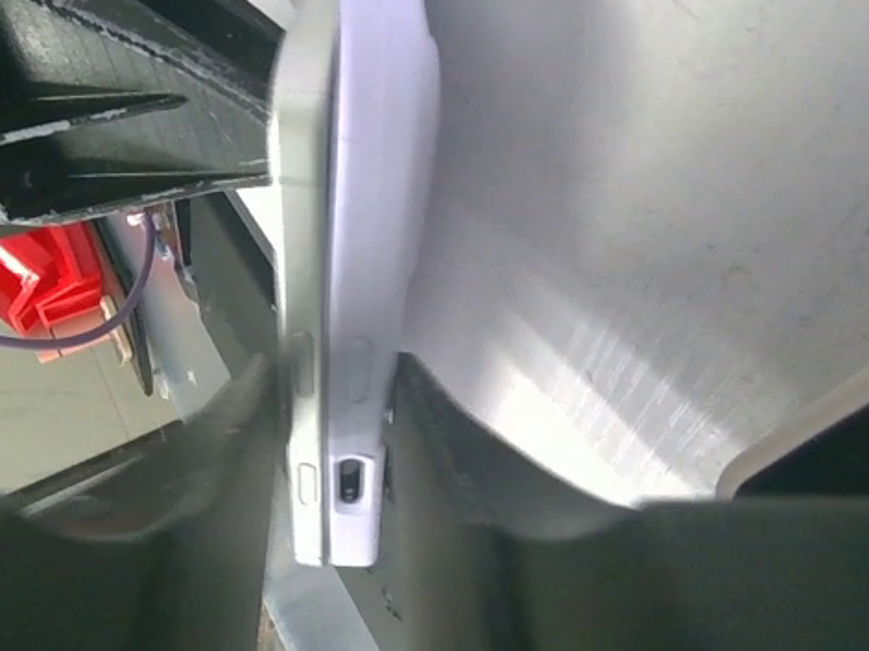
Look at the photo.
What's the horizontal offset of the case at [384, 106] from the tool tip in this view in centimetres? right: 0.7
